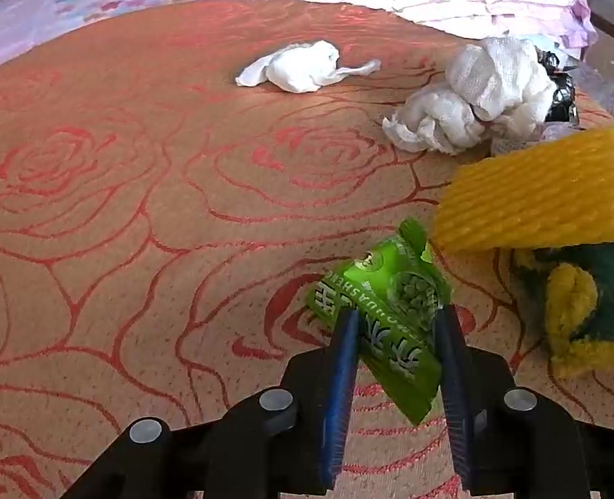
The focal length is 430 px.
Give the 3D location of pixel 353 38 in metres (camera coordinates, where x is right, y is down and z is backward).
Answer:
(0.031, -0.166, -0.306)

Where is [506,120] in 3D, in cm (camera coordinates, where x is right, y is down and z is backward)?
(9.4, -6.1, -18.0)

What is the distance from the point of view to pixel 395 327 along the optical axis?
0.110 meters

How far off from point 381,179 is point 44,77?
0.254m

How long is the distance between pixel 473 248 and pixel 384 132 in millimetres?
94

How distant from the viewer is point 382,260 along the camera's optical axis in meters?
0.131

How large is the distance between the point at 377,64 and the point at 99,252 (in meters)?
0.185

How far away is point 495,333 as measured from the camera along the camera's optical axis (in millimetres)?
146

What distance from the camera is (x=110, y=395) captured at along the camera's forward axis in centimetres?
12.5

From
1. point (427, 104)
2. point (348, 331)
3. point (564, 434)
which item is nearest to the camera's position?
point (564, 434)

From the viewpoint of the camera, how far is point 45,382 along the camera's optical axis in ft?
0.408

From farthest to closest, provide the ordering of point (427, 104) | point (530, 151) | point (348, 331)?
1. point (427, 104)
2. point (530, 151)
3. point (348, 331)

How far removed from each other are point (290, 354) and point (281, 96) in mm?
156

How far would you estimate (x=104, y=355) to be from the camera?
134 mm

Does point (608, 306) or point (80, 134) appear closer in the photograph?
point (608, 306)

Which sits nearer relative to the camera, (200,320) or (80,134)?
(200,320)

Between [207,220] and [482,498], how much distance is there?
0.476 ft

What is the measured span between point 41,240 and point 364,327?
0.144 m

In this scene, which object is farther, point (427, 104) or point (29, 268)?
point (427, 104)

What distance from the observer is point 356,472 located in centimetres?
11.5

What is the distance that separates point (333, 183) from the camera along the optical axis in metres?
0.192

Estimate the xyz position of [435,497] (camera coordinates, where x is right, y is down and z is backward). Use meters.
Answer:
(0.035, 0.076, -0.110)

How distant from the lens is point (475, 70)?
0.175m
